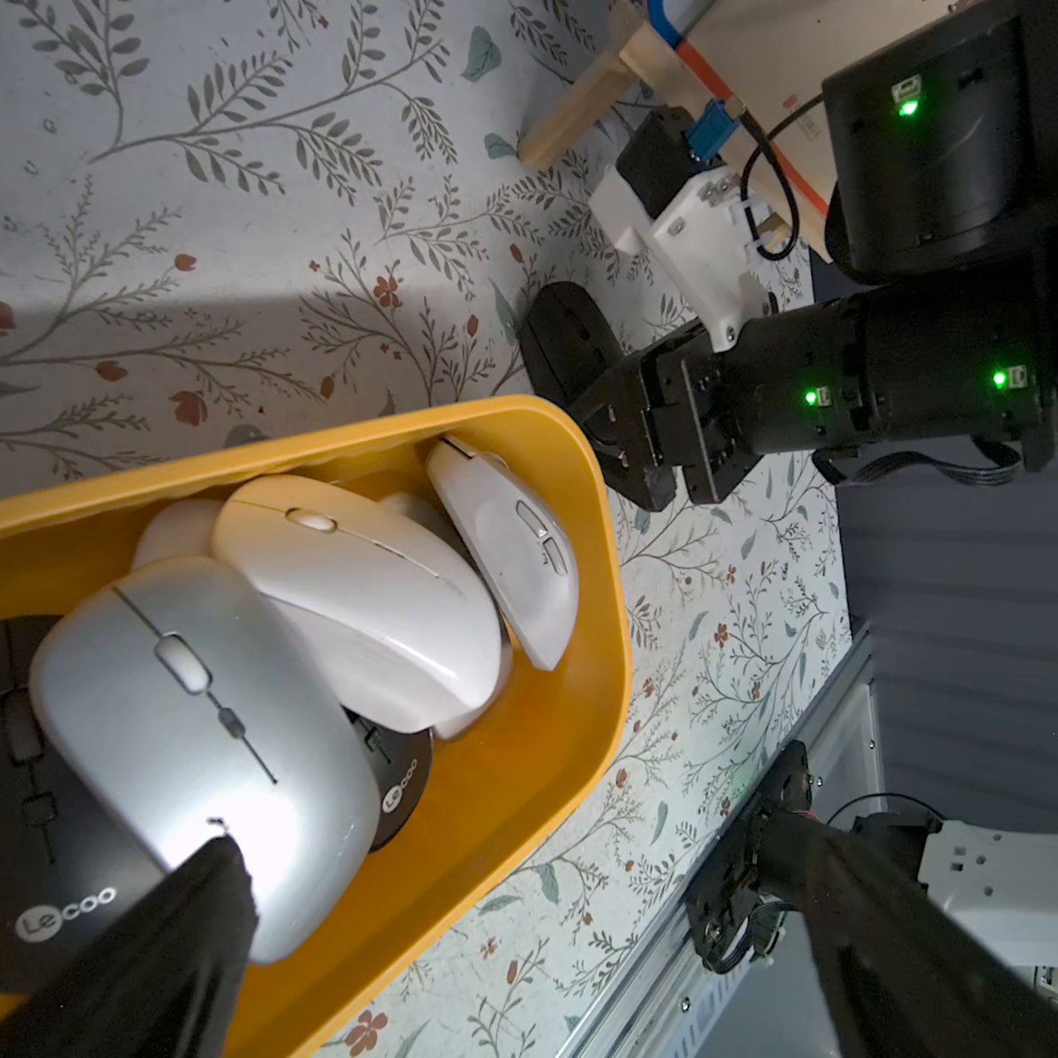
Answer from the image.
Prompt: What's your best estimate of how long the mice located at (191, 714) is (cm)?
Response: 10.2

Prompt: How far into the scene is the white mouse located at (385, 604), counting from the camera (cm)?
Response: 18.3

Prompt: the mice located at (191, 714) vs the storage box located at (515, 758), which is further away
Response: storage box

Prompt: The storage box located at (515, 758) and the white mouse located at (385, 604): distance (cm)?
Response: 12.7

